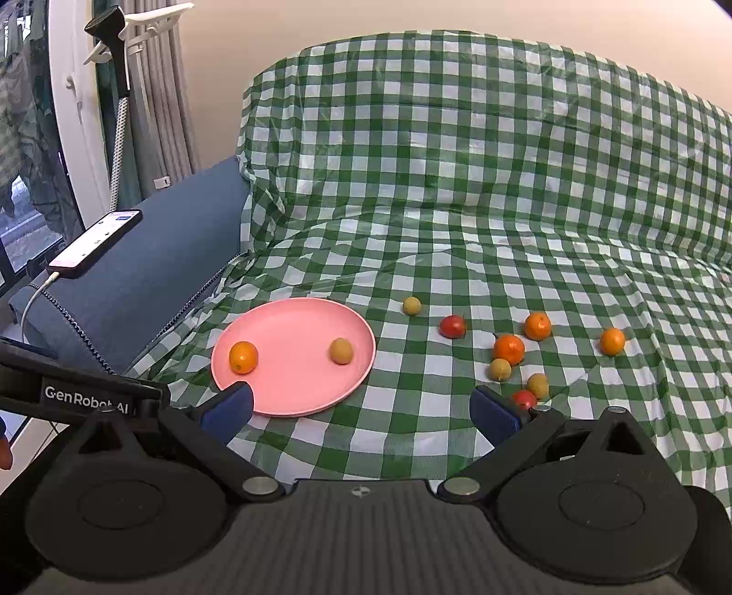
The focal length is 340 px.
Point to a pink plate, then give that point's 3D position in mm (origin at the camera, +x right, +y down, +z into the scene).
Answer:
(293,388), at (-79, 94, 381)

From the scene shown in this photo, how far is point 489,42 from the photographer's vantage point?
549mm

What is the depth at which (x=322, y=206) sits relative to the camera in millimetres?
726

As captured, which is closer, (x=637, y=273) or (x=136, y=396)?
(x=136, y=396)

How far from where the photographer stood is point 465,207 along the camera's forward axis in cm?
69.8

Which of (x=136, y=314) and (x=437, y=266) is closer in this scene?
(x=136, y=314)

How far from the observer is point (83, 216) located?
2.864 ft

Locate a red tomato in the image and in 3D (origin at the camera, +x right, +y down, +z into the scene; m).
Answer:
(452, 326), at (0.121, 0.026, 0.443)

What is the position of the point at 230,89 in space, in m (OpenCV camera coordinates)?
(-0.417, -0.694, 0.876)

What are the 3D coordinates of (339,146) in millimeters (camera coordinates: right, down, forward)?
(-49, -354, 700)

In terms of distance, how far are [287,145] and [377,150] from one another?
0.196 meters

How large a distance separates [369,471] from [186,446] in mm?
269

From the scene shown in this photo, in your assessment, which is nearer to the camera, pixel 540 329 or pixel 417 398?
pixel 417 398

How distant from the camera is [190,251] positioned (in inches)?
18.43

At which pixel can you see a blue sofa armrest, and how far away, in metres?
(137,283), 0.374 metres

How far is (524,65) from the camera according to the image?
544 mm

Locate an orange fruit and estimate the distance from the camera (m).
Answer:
(243,357), 0.389 m

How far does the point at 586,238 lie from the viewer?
0.649 metres

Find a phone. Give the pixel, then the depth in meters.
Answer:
(96,242), 0.347 meters

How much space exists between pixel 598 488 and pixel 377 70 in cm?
80.3

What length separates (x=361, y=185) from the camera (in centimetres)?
71.3

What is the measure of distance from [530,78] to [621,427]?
0.770 meters

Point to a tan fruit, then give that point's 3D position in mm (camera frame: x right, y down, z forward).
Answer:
[341, 351], at (-24, 54, 410)
